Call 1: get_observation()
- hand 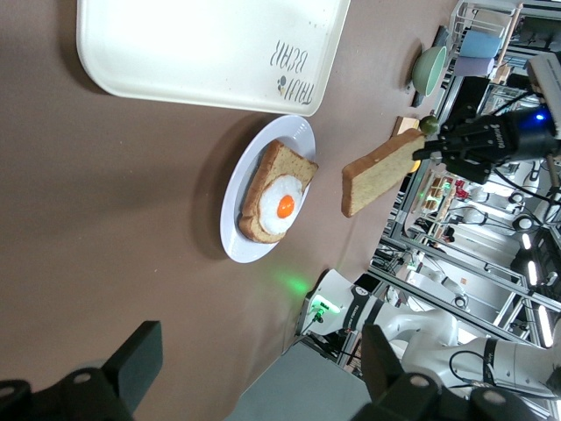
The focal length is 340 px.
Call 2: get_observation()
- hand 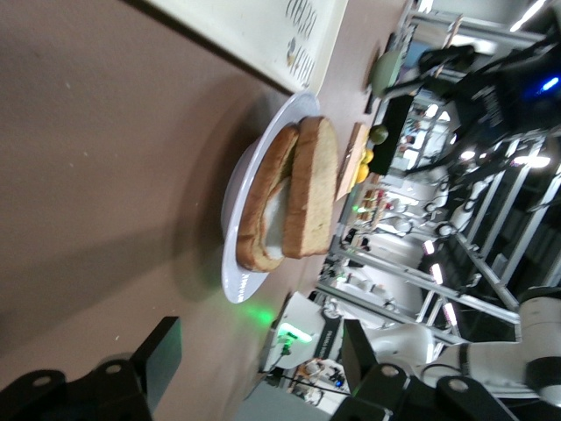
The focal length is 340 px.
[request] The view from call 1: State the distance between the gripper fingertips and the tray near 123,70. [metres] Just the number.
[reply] 0.228
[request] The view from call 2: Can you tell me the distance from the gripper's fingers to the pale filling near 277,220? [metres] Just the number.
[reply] 0.184
